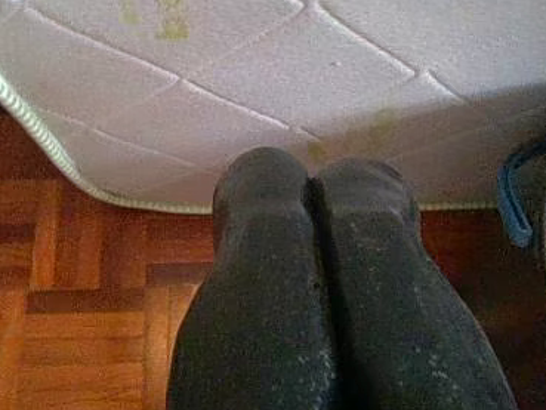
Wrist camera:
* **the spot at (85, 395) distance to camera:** 63.2 cm.
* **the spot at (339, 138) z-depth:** 48.9 cm.
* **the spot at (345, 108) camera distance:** 44.3 cm.
